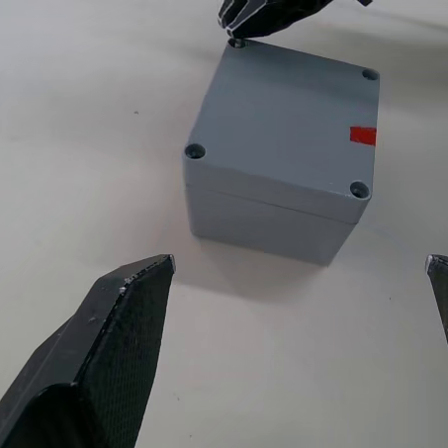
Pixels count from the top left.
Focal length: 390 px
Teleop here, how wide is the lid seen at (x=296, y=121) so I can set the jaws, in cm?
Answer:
7.1 cm
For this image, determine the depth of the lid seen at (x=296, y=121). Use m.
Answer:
0.158 m
